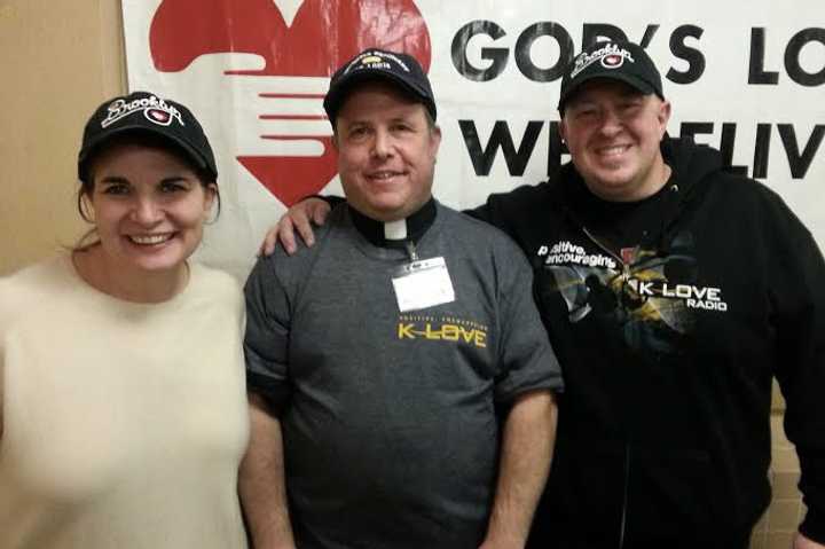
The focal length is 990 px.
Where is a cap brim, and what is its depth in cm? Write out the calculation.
Position in the image: (147, 131)
Edge pixels: (85, 143), (215, 170)
Apparent span = sqrt((215 - 85)^2 + (170 - 143)^2) = 133 px
Real span: about 18.0 cm
Depth = focal length * real span / apparent span = 990 * 18.0 / 133 = 134.0 cm
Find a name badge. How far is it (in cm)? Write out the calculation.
Position in the image: (423, 284)
Edge pixels: (395, 293), (449, 277)
Apparent span = sqrt((449 - 395)^2 + (293 - 277)^2) = 56 px
Real span: about 9.3 cm
Depth = focal length * real span / apparent span = 990 * 9.3 / 56 = 164.4 cm
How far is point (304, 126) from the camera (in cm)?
188.3
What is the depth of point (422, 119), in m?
1.63
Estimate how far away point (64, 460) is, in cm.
130.8
